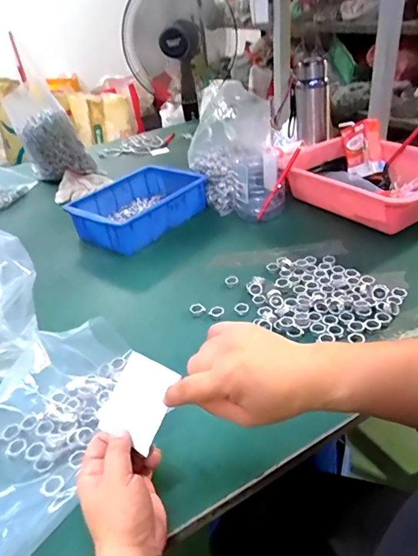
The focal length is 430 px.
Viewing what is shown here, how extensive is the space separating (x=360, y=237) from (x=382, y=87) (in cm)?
30.6

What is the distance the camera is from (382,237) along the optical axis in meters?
0.730

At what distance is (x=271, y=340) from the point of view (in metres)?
0.356

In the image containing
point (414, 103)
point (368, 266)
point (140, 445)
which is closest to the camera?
point (140, 445)

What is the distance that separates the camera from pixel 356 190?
70.5 centimetres

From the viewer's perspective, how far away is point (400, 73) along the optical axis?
6.349 ft

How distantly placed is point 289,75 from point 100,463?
0.937 meters

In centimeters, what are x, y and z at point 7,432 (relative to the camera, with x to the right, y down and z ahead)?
(-21.9, 16.8, 46.8)

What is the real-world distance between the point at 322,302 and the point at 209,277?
7.79 inches

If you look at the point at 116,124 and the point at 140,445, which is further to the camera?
the point at 116,124

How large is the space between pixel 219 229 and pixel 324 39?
1.779 metres

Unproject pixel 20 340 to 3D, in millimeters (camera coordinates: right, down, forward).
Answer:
(-262, 86, 597)

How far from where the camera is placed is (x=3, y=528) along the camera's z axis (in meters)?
0.369

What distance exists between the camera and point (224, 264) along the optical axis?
2.406ft

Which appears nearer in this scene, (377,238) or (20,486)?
(20,486)

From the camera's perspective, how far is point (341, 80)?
2233 millimetres

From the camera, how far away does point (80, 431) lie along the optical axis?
17.80 inches

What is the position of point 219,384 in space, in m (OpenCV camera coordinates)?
(0.008, 0.078, 0.316)

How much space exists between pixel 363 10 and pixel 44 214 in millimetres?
1525

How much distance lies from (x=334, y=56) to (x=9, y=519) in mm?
2398

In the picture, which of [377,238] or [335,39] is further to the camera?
[335,39]

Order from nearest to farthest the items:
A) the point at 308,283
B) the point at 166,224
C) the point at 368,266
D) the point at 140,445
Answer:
the point at 140,445 < the point at 308,283 < the point at 368,266 < the point at 166,224

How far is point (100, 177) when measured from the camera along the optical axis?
1064 millimetres
